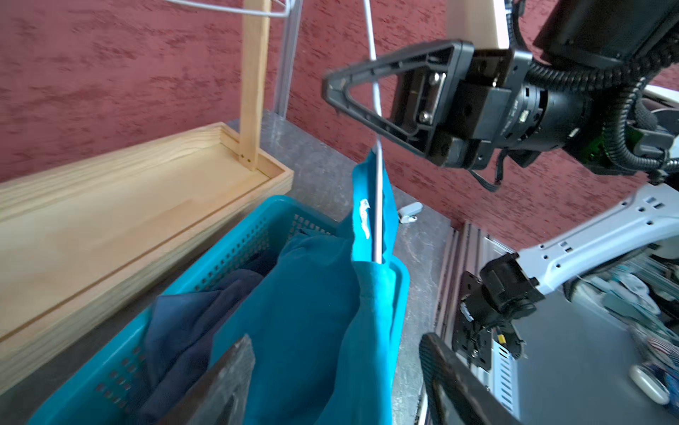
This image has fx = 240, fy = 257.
1. In the camera on the hand, the teal perforated plastic basket located at column 90, row 400 is how much up or down from the gripper center line? Tell me briefly.
Around 135 mm down, I think.
2. How far does the arm still need to advance before the fingertips are even with the teal perforated plastic basket located at column 90, row 400? Tell me briefly.
Close to 49 mm.
3. How far is the teal perforated plastic basket located at column 90, row 400 displaced sideways from the gripper fingers? Tell me briefly.
Probably 207 mm to the left.
